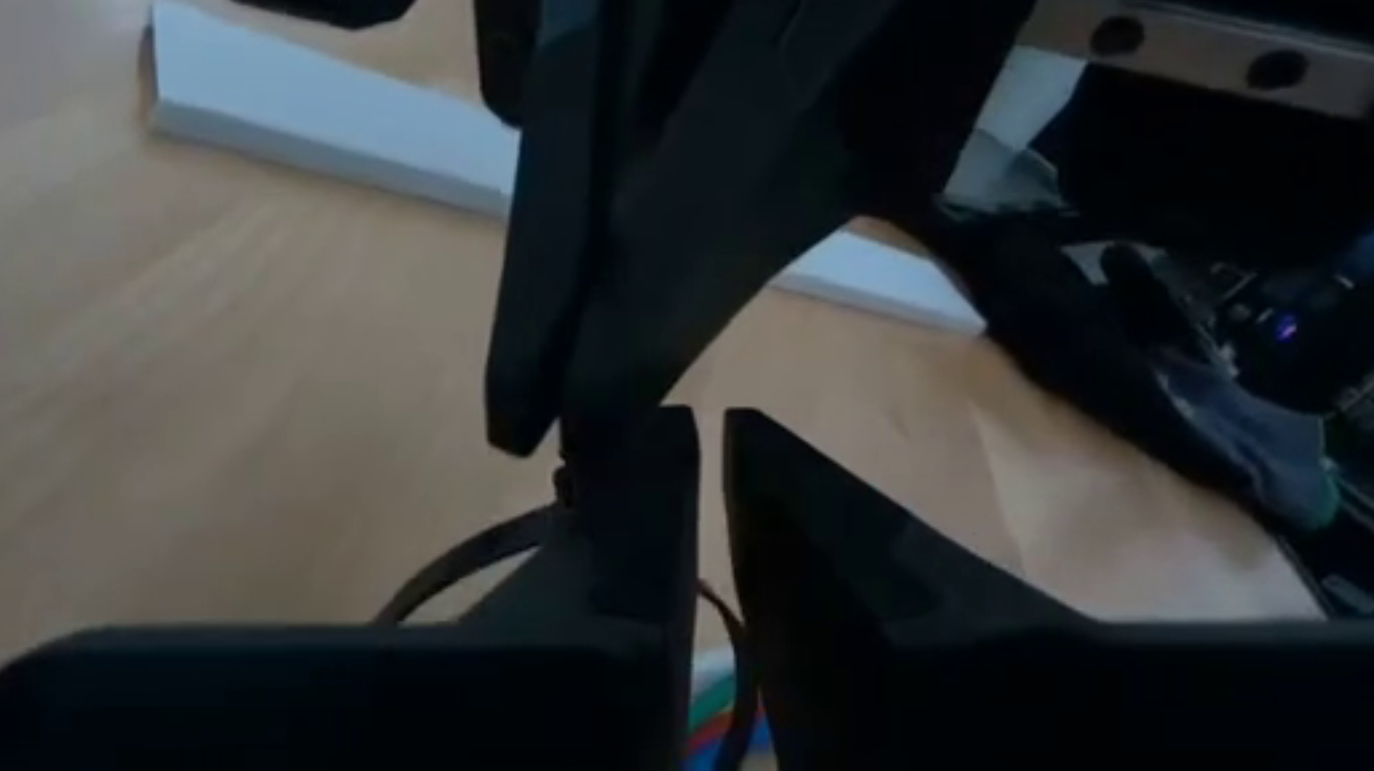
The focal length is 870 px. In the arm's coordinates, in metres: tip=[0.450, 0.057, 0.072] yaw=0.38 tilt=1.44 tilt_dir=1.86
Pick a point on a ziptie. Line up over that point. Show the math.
Ziptie: pixel (475, 566)
Where the gripper would land: (459, 738)
Gap right in the picture ≈ -0.009 m
Gap up in the picture ≈ 0.021 m
Picture right, in the arm's axes = (cos(yaw), sin(yaw)) = (cos(0.38), sin(0.38)) = (0.929, 0.371)
Picture up, in the arm's axes = (-sin(yaw), cos(yaw)) = (-0.371, 0.929)
Move = gap right * picture right + gap up * picture up = -0.009 * (0.929, 0.371) + 0.021 * (-0.371, 0.929) = (-0.016, 0.016) m
New position = tip + move = (0.450, 0.057) + (-0.016, 0.016) = (0.434, 0.073) m
Length of the move = sqrt((-0.016)^2 + 0.016^2) = 0.023 m
Lined up already (within 0.02 m)? 0.023 >= 0.02, so no
